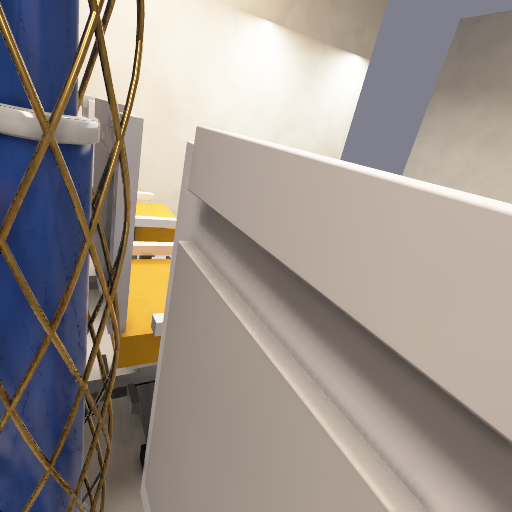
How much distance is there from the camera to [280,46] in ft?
9.606

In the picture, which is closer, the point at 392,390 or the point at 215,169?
the point at 392,390

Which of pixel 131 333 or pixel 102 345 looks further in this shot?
pixel 102 345

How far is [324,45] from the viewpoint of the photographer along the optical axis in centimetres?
313.1

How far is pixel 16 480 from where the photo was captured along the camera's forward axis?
0.573 m

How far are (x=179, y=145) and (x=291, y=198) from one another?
2937mm

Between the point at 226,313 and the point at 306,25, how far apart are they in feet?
11.554

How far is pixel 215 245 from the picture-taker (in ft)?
0.986

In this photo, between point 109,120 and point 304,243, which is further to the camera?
point 109,120

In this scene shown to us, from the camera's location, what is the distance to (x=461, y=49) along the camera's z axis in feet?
13.034

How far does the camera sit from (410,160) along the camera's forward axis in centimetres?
455.1

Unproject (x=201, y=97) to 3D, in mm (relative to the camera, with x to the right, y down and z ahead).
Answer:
(-475, -1381, 2779)

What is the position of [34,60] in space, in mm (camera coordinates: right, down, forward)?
(-244, -215, 352)

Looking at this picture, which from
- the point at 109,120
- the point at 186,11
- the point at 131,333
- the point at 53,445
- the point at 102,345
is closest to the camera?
the point at 53,445

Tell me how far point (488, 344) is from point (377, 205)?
0.059 metres

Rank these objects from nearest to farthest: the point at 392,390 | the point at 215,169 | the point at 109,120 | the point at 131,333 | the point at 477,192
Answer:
1. the point at 392,390
2. the point at 215,169
3. the point at 109,120
4. the point at 131,333
5. the point at 477,192

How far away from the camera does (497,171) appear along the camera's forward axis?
11.978ft

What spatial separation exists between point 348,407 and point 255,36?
129.83 inches

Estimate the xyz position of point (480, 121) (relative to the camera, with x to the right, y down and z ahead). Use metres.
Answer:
(2.672, -1.601, 3.796)

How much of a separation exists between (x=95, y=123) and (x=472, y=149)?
4.603m

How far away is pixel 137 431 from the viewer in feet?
4.385

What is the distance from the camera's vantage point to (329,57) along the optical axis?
3209 millimetres

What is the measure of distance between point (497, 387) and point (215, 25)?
10.458ft
